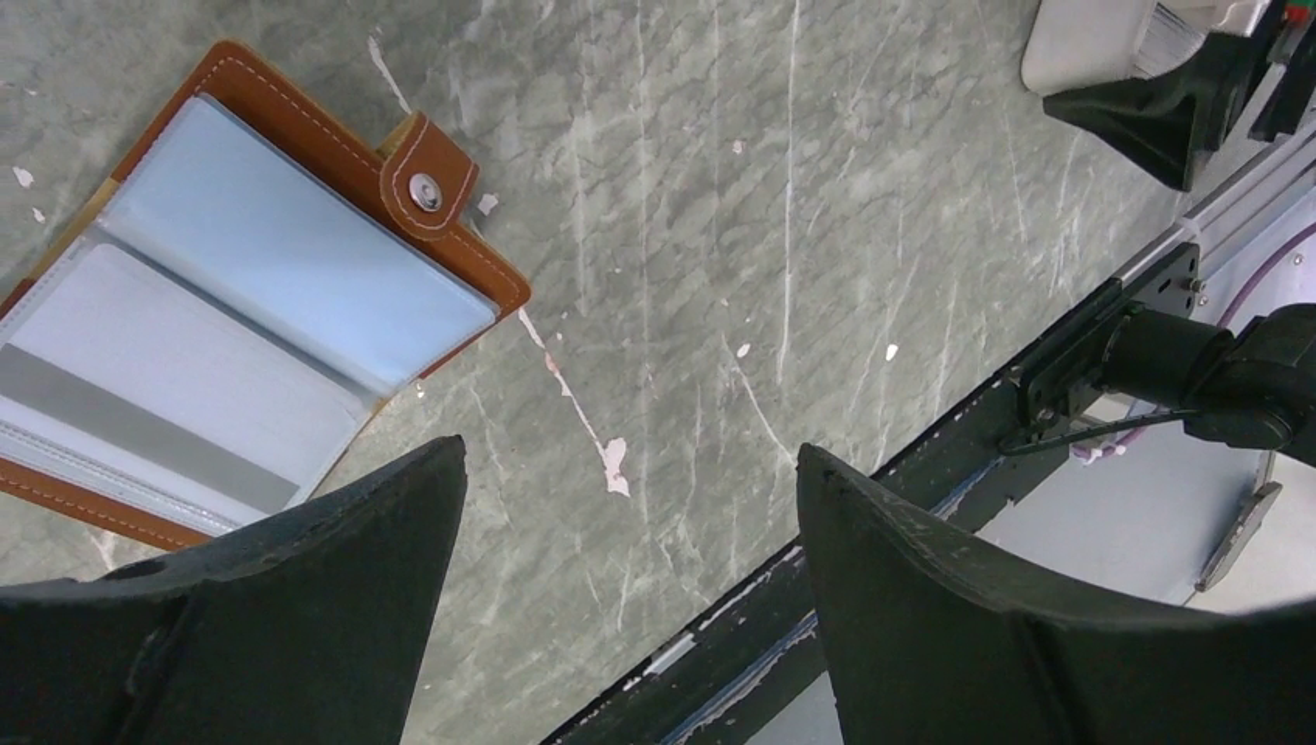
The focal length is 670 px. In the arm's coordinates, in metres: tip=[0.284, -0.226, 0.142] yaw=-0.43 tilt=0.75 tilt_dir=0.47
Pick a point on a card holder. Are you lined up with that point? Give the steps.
Card holder: pixel (242, 304)
Spot straight below the gripper: (471, 325)
Error right in the image ≈ -0.073 m
Error up in the image ≈ 0.018 m
Image right, in the arm's axes = (cos(yaw), sin(yaw)) = (cos(-0.43), sin(-0.43)) = (0.909, -0.417)
Image up, in the arm's axes = (-sin(yaw), cos(yaw)) = (0.417, 0.909)
Move = error right · image right + error up · image up = -0.073 · (0.909, -0.417) + 0.018 · (0.417, 0.909) = (-0.059, 0.047) m
Target = tip + move = (0.284, -0.226) + (-0.059, 0.047) = (0.225, -0.179) m
Distance to move = √((-0.059)² + 0.047²) = 0.075 m
Lined up (within 0.02 m)? 0.075 ≥ 0.02, so no
